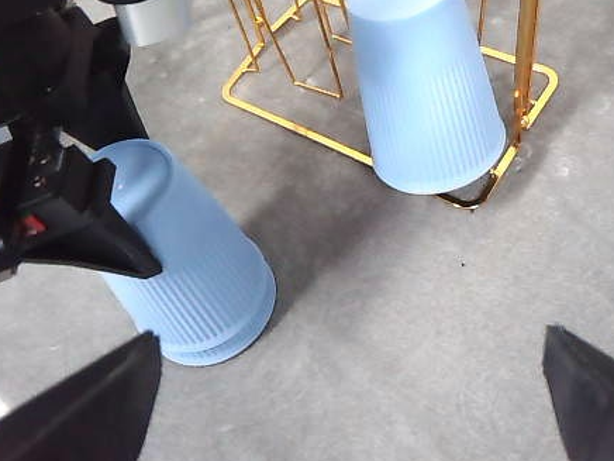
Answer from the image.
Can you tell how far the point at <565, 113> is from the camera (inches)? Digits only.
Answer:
16.4
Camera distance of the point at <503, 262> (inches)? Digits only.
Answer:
14.8
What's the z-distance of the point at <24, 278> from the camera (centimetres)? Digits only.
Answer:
45.7
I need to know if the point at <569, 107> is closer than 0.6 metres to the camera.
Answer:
yes
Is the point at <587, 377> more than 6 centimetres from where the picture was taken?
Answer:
yes
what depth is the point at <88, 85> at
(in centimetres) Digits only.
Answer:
27.7
